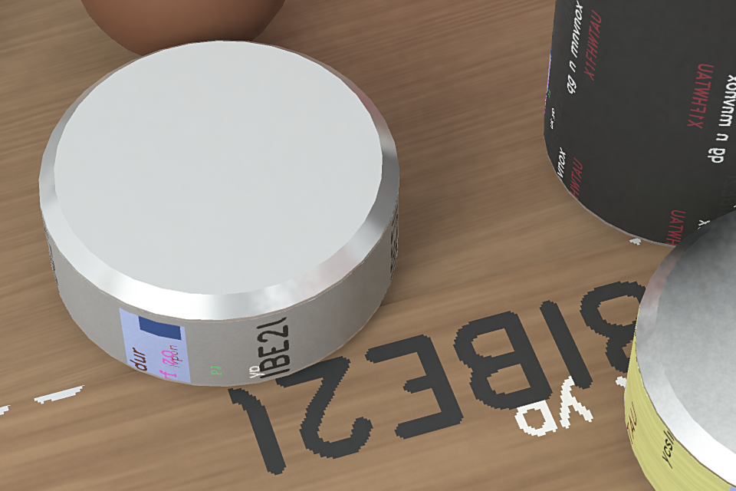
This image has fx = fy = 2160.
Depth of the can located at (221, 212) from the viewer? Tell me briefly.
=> Somewhere near 497 millimeters.
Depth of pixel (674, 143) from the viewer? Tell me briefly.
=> Somewhere near 500 millimeters.
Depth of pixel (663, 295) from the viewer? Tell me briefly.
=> Somewhere near 483 millimeters.
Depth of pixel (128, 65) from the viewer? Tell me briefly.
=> Somewhere near 524 millimeters.
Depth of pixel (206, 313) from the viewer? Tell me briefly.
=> Somewhere near 484 millimeters.
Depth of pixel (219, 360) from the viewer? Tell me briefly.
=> Somewhere near 496 millimeters.
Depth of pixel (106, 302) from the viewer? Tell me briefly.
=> Approximately 491 millimeters.
